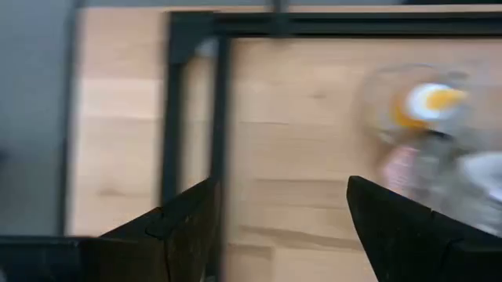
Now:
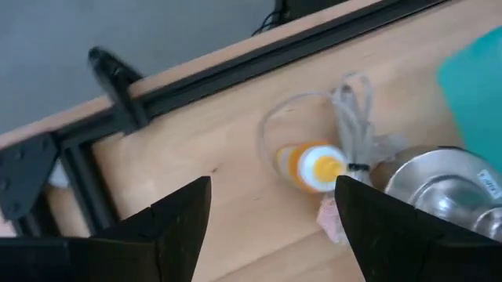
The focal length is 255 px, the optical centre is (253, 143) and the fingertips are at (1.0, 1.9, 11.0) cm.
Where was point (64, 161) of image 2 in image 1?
[216, 39]
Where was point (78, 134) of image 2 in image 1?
[231, 24]
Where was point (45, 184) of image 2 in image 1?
[192, 50]
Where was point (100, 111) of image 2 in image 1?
[256, 13]
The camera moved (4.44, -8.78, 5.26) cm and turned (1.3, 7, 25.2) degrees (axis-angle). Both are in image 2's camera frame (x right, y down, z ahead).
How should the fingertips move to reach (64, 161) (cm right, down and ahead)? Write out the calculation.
Same point in image 1: (216, 39)
Lens distortion: small
Without the rotation = (216, 39) rotated by (-1.3, -7, -25.2) degrees = (144, 75)
Disparity in y = 75 - 161 = -86 px
Pixels from centre = 75 - 143 = -68 px
Depth = (focal length · move down - pixels from centre · move ahead) / disparity = (255 · (-8.78) - (-68) · 5.26) / (-86) = (-2238.9 - (-357.68)) / (-86) = -1881.22 / (-86) = 21.9 cm
Right of the camera ≈ -16.4 cm
Down from the camera ≈ 1.6 cm
From the fingertips = (right, down, depth) - fingertips = (-16.4, 1.6, 21.9) - (1.0, 1.9, 11.0) = (-17.4, -0.3, 10.9) cm
Between the fingers? no
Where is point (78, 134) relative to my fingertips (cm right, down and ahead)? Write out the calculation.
Same point in image 1: (231, 24)
Lens distortion: small
Without the rotation = (231, 24) rotated by (-1.3, -7, -25.2) degrees = (152, 55)
Disparity in y = 55 - 134 = -79 px
Pixels from centre = 55 - 143 = -88 px
Depth = (focal length · move down - pixels from centre · move ahead) / disparity = (255 · (-8.78) - (-88) · 5.26) / (-79) = (-2238.9 - (-462.88)) / (-79) = -1776.02 / (-79) = 22.5 cm
Right of the camera ≈ -15.6 cm
Down from the camera ≈ -0.8 cm
From the fingertips = (right, down, depth) - fingertips = (-15.6, -0.8, 22.5) - (1.0, 1.9, 11.0) = (-16.6, -2.7, 11.5) cm
Between the fingers? no
